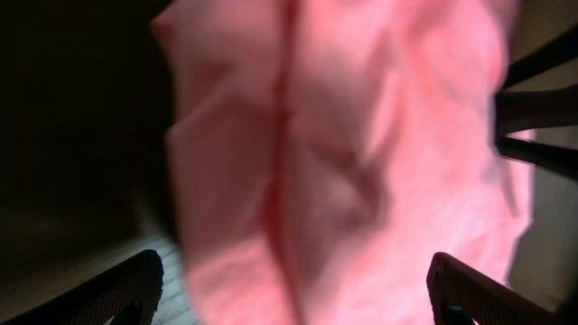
[request] Is the surface at column 362, row 126 less than 20 cm from the camera?
[reply] yes
[request] Distance, the surface at column 524, row 72 to the surface at column 42, row 162? Answer in centimeters.
[reply] roughly 20.8 cm
[request] Between the surface at column 303, row 260 and the surface at column 42, row 162, which is at greater depth?
[reply] the surface at column 303, row 260
[request] distance from camera to the surface at column 350, row 39? Answer in centimeters.
[reply] roughly 12.1 cm
[request] The surface at column 133, row 103 further away than the surface at column 524, row 72?
[reply] no
[request] Roughly how far is the surface at column 350, row 39 from the surface at column 287, row 308 in the actual scene? Answer in centimeters.
[reply] roughly 11.3 cm
